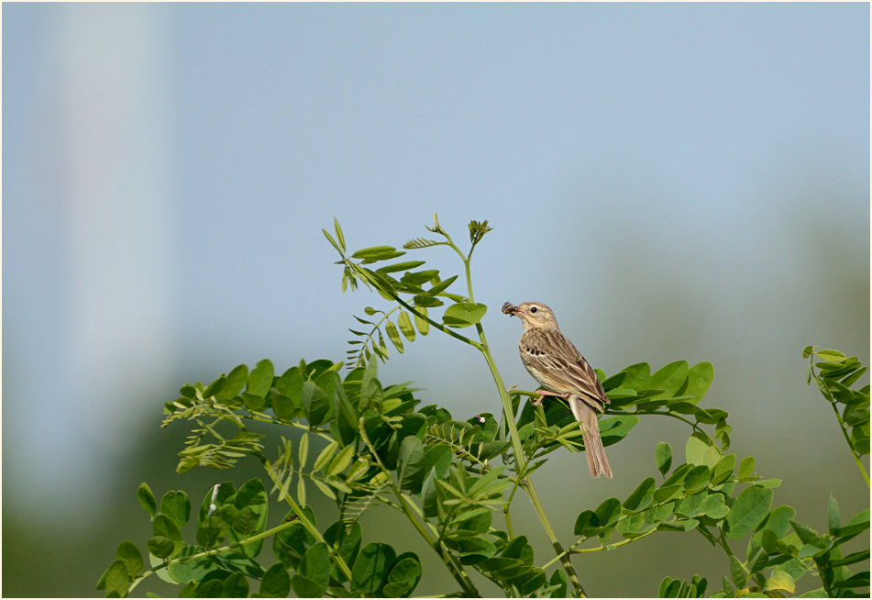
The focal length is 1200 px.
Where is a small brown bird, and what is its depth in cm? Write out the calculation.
Location: (563, 375)
Opposite edges: (524, 302), (611, 476)
Size in the image = √((611 - 524)² + (476 - 302)²) = 195 px
Physical size ≈ 15.5 cm
Distance = focal length · physical size / size in the image = 1200 · 15.5 / 195 = 95.4 cm
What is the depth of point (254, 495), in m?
0.55
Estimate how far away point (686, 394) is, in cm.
61.7
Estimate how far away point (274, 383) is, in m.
0.56
